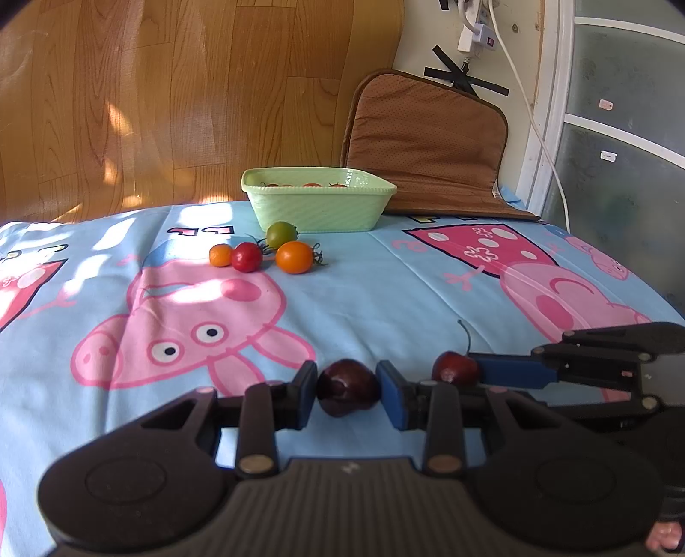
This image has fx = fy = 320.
direction to move the brown cushion at (x=433, y=140) to reach the cartoon-printed blue cloth at (x=117, y=316), left or right: left
If the brown cushion at (x=433, y=140) were picked up and set down at the green tomato at (x=281, y=232), it would have traveled across the image to the left.
the depth move for the glossy dark-red round fruit at (x=348, y=387) to reach the small orange tomato at (x=293, y=256), relative to the camera, is farther
Moving the brown cushion at (x=433, y=140) over to the small orange tomato at (x=293, y=256) requires a horizontal shift in the frame to the left.
Pushing the cartoon-printed blue cloth at (x=117, y=316) to the green tomato at (x=281, y=232) moves it, in depth from the camera, farther
Left/right direction to push the glossy dark-red round fruit at (x=348, y=387) to the cartoon-printed blue cloth at (x=117, y=316): left.
The way the cartoon-printed blue cloth at (x=117, y=316) must go, vertically in the frame, to land at the brown cushion at (x=433, y=140) is up.
